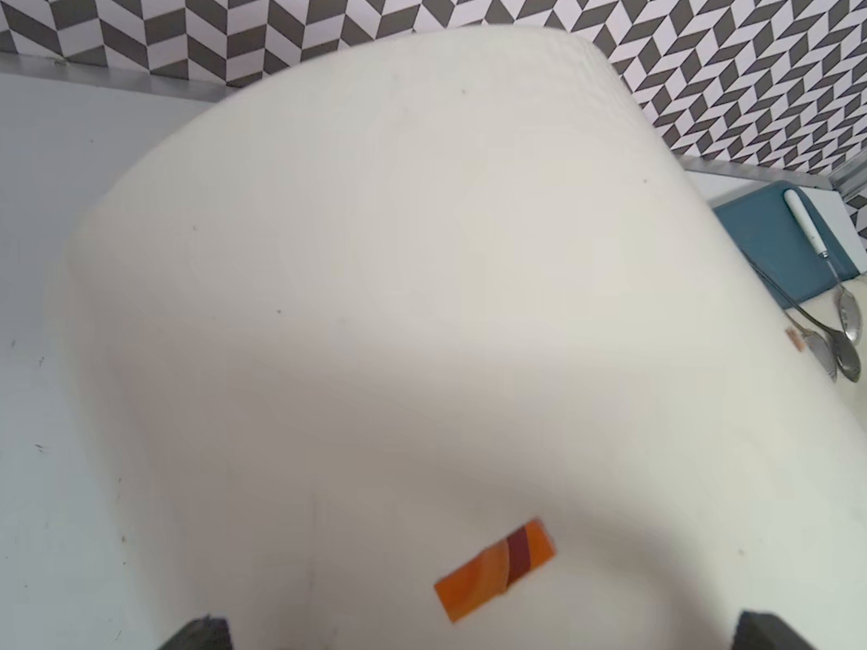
The orange sticker at x=510, y=558 lies roughly 1.5 cm from the fingertips.
